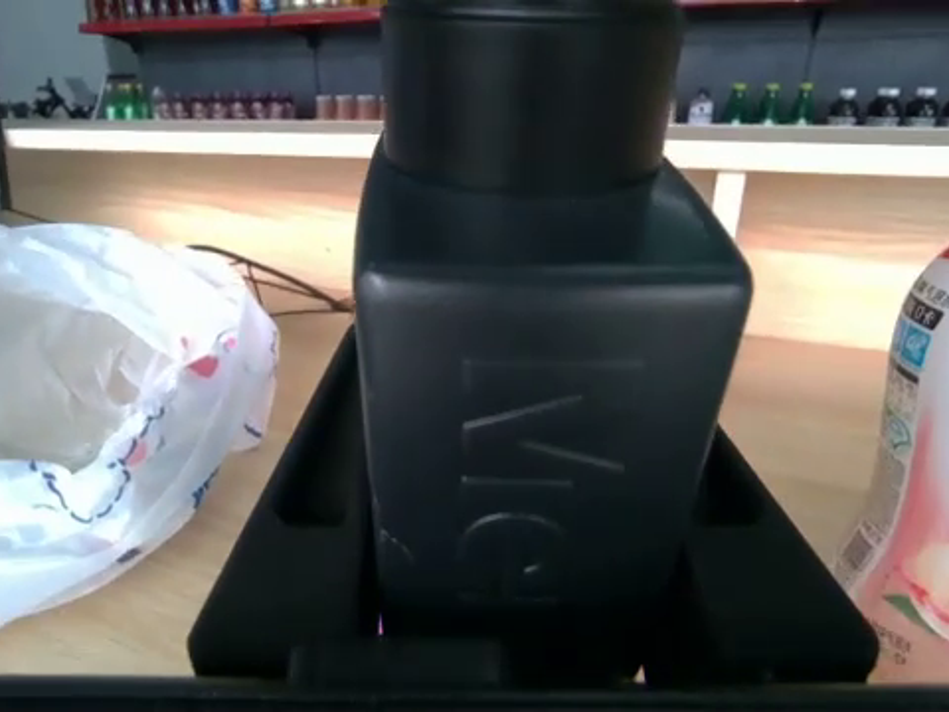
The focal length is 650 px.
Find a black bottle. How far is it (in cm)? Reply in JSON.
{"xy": [554, 273], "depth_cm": 5.6}
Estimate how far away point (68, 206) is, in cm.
82.2
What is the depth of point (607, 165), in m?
0.07
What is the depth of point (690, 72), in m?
1.82
